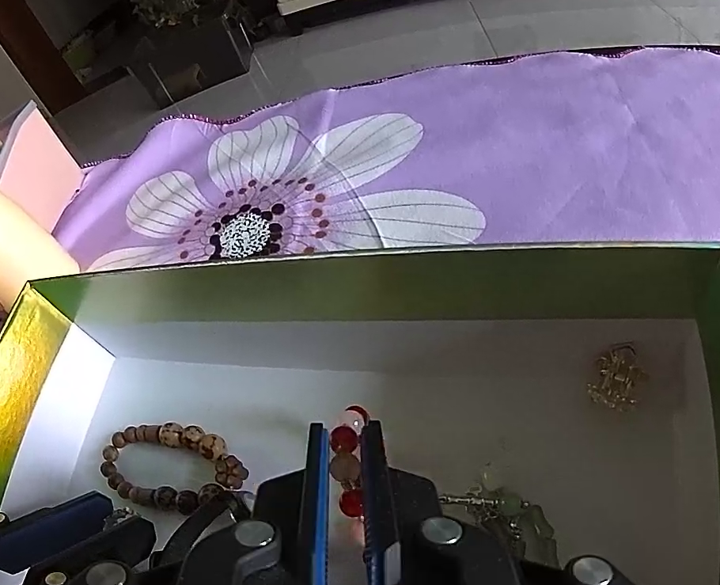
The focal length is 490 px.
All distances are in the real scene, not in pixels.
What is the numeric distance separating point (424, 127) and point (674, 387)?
0.209m

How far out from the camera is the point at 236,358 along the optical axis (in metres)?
0.211

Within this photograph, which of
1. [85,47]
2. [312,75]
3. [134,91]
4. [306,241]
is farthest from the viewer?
[85,47]

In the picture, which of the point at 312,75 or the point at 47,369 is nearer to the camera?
the point at 47,369

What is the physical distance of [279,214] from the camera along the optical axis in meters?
0.274

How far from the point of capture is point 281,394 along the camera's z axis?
7.94 inches

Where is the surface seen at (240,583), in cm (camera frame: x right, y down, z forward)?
(-1.9, 4.5, 6.5)

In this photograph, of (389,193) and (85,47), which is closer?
(389,193)

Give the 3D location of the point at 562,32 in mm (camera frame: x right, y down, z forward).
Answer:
(574, -739, 1151)

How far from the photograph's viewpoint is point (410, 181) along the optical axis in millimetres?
261

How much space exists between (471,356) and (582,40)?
131.0 cm

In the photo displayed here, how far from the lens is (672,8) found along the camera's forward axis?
1121mm

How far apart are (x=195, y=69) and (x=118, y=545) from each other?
5.376 ft

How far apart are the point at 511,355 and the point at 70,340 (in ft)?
0.677

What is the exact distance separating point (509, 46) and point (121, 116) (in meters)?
1.446

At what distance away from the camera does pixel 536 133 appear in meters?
0.259

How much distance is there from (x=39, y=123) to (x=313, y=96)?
24.8 cm

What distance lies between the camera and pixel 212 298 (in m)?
0.171

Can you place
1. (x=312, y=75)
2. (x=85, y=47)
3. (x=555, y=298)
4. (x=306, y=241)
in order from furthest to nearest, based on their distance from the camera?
(x=85, y=47), (x=312, y=75), (x=306, y=241), (x=555, y=298)

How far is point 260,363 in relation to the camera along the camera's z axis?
210 mm

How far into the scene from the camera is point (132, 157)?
37.1 centimetres

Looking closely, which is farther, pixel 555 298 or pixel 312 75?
pixel 312 75

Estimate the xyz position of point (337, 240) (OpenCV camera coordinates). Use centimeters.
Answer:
(-1.2, -2.7, 25.1)
